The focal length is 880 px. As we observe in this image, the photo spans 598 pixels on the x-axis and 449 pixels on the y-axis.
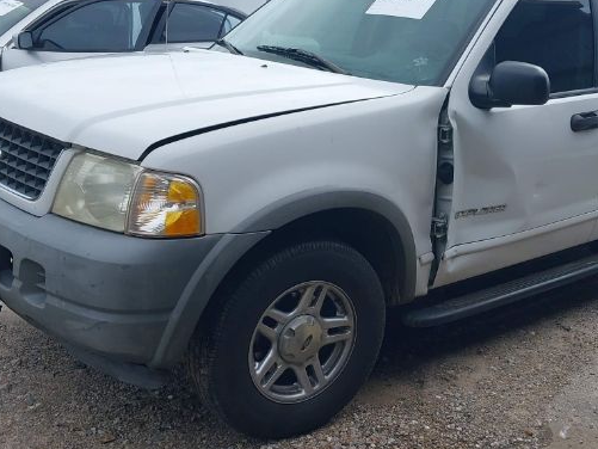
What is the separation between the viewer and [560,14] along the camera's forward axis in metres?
4.14

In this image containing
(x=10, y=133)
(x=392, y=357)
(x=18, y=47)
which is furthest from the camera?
(x=18, y=47)

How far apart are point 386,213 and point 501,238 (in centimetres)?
82

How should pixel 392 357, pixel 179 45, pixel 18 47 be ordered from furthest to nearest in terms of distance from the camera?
1. pixel 18 47
2. pixel 179 45
3. pixel 392 357

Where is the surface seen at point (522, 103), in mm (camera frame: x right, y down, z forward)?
(925, -502, 3571)

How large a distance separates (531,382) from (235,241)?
1842 mm

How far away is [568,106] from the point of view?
409 cm

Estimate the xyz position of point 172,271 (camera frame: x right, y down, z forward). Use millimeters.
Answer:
(-409, 152, 2871)

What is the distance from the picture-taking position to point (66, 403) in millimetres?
3684

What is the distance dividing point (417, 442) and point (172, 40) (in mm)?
4994

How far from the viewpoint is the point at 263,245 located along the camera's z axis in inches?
124

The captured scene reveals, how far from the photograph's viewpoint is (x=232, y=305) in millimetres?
3059

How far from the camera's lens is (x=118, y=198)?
2.92 meters

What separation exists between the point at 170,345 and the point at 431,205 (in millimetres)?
1282

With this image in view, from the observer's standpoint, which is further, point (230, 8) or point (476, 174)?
point (230, 8)

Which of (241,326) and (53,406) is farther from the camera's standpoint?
(53,406)

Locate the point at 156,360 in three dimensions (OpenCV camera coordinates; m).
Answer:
(-0.47, 0.45, 2.98)

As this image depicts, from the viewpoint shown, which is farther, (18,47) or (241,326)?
(18,47)

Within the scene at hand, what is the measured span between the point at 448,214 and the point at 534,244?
75cm

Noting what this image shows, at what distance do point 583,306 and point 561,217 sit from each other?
1084 millimetres

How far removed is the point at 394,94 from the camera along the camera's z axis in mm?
3489

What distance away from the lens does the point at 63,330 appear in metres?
3.02

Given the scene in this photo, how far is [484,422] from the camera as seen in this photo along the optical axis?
3.69 m
